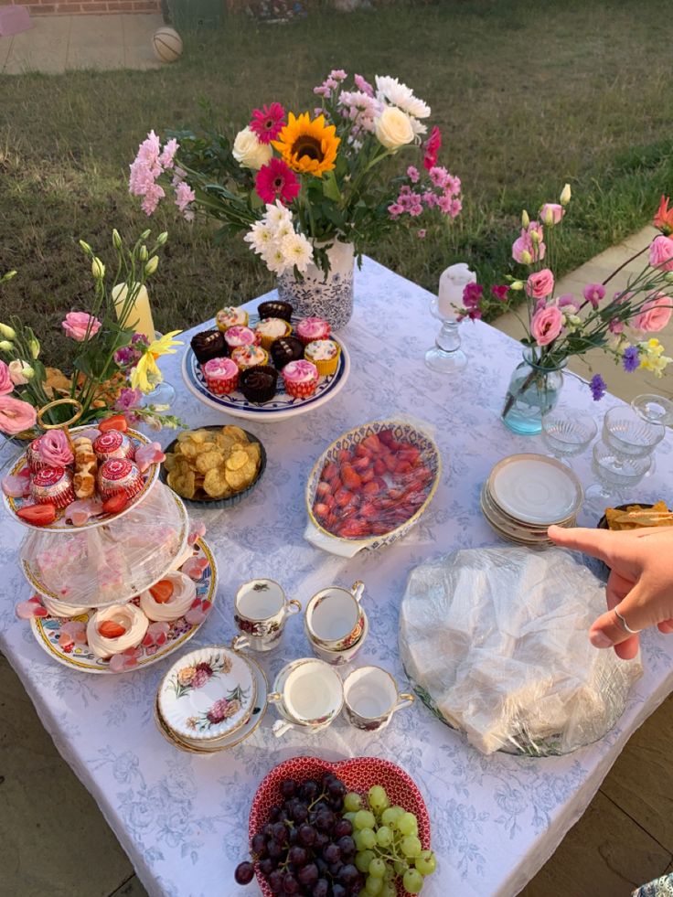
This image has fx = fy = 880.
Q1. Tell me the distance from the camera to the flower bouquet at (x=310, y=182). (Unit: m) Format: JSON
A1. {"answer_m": 1.46}

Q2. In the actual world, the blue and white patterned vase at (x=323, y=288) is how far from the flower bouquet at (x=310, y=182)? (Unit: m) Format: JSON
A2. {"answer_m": 0.24}

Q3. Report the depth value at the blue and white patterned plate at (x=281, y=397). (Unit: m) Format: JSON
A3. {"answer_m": 1.51}

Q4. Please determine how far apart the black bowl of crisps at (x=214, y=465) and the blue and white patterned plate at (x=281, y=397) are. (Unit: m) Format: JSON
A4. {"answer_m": 0.19}

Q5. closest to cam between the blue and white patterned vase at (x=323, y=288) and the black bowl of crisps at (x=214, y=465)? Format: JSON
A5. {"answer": "black bowl of crisps"}

